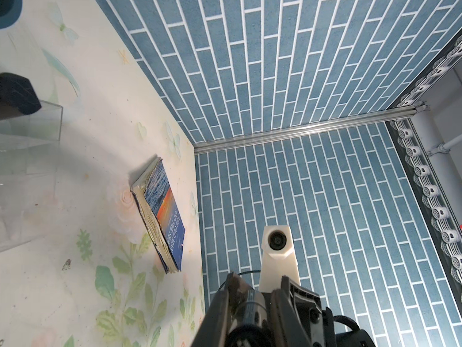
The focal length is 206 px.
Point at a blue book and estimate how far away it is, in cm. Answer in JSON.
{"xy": [163, 217], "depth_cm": 42.7}
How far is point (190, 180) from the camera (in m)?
0.740
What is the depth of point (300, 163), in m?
0.835
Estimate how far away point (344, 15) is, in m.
0.468
